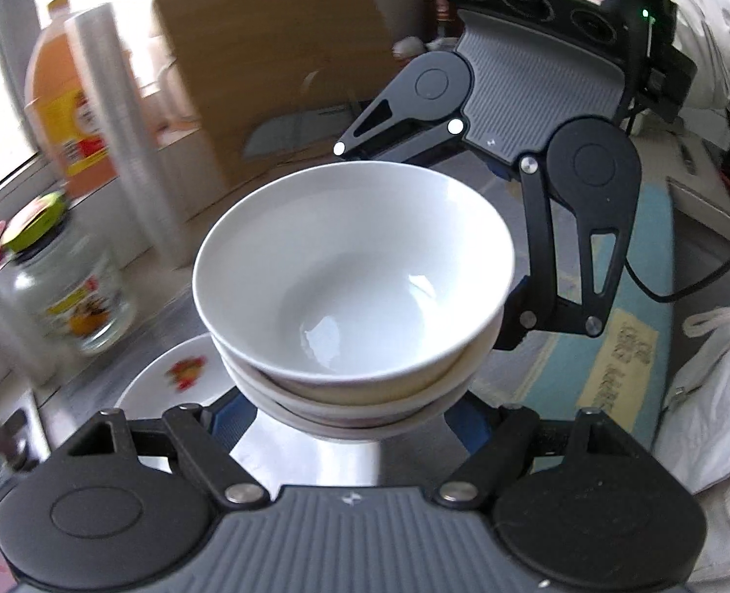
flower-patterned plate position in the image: (175, 377)
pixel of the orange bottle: (73, 104)
